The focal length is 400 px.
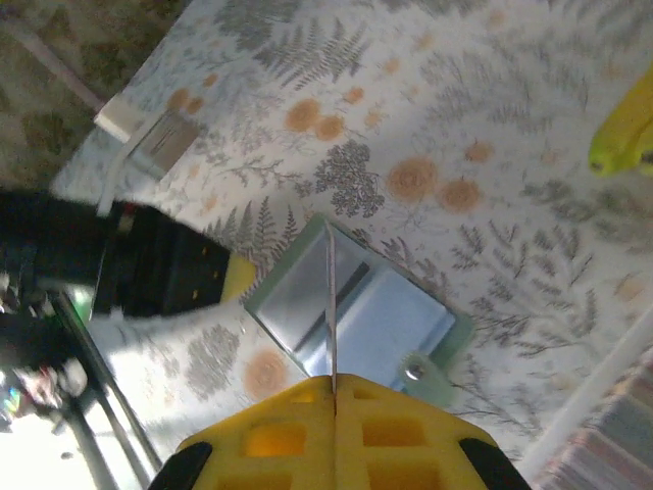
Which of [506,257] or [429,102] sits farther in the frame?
[429,102]

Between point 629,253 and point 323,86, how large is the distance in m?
0.30

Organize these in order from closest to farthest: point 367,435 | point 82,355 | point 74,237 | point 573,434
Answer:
point 367,435 < point 573,434 < point 74,237 < point 82,355

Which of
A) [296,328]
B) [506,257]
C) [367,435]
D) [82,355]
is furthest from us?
[82,355]

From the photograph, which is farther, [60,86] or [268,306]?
[60,86]

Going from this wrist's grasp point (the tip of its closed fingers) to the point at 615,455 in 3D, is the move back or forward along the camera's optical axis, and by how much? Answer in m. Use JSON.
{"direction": "forward", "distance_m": 0.069}

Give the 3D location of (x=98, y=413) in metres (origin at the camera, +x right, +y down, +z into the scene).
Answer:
(-0.223, 0.163, 0.380)

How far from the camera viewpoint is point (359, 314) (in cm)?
28.5

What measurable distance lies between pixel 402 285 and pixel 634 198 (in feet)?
0.50

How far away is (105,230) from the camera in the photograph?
24.0 cm

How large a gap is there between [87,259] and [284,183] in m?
0.19

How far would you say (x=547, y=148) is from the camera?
0.28 metres

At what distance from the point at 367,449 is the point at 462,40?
1.225ft

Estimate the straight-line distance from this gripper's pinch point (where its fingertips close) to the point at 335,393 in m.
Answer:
0.01

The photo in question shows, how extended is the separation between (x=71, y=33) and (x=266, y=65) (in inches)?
13.97

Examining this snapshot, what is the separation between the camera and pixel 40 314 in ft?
1.50

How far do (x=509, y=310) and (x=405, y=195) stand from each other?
0.12 m

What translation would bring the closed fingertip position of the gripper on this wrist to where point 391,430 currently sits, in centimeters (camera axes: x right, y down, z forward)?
(1.0, -0.2, -2.2)

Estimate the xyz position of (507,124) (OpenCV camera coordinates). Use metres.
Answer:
(0.135, -0.091, 0.300)

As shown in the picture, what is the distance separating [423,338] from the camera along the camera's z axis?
0.852 ft

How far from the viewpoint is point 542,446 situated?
18.5cm

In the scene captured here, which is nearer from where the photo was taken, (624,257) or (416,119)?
(624,257)

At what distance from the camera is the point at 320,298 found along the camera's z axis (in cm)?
30.4

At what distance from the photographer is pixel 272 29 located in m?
0.48

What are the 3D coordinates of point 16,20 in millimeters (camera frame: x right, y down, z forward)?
(-431, -308, 545)

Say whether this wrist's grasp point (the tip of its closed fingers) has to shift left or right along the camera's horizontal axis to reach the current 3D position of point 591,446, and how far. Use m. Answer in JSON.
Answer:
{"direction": "right", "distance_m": 0.110}

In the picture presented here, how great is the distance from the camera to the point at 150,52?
67.1cm
